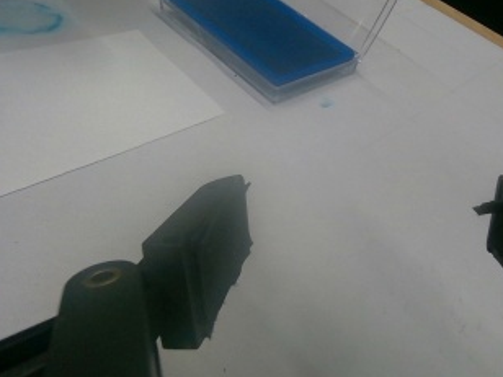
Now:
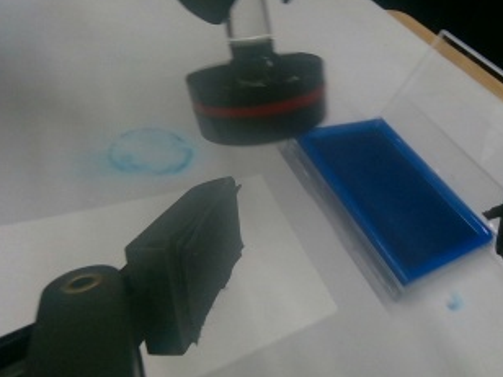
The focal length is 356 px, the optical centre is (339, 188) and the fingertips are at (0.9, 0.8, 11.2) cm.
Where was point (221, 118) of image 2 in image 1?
out of view
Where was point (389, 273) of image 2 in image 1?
[264, 81]
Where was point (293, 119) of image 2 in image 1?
out of view
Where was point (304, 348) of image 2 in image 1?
[201, 139]
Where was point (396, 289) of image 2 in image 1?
[271, 91]
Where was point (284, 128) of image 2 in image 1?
out of view
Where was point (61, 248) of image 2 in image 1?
out of view
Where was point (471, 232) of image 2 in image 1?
[336, 51]
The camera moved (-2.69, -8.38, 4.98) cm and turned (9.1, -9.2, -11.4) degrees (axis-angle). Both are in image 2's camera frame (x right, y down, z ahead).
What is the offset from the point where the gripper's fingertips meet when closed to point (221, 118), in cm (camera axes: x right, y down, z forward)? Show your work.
Match in image 1: out of view, so can't triangulate
Depth ≈ 13.0 cm
Right of the camera = (x − centre x) × depth / focal length = (221 − 339) × 13.0 / 356 = -4.3 cm
Down from the camera = (y − centre y) × depth / focal length = (118 − 188) × 13.0 / 356 = -2.6 cm
Offset = (right, down, depth) − fingertips = (-4.3, -2.6, 13.0) − (0.9, 0.8, 11.2) = (-5.2, -3.4, 1.8) cm
If I closed now, would that point be between the fingertips? no
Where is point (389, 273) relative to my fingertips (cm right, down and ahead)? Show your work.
Match in image 1: (264, 81)
Lens distortion: small
With the camera's turn undone = (264, 81) rotated by (-9.1, 9.2, 11.4) degrees = (339, 135)
Disparity in y = 135 − 273 = -138 px
Pixels from centre = 135 − 188 = -53 px
Depth = (focal length × move down − pixels from centre × move ahead) / disparity = (356 × (-8.38) − (-53) × 4.98) / (-138) = (-2983.28 − (-263.94)) / (-138) = -2719.34 / (-138) = 19.7 cm
Right of the camera = (x − centre x) × depth / focal length = (389 − 339) × 19.7 / 356 = 2.8 cm
Down from the camera = (y − centre y) × depth / focal length = (273 − 188) × 19.7 / 356 = 4.7 cm
Offset = (right, down, depth) − fingertips = (2.8, 4.7, 19.7) − (0.9, 0.8, 11.2) = (1.9, 3.9, 8.5) cm
If I closed now, would that point be between the fingertips? no
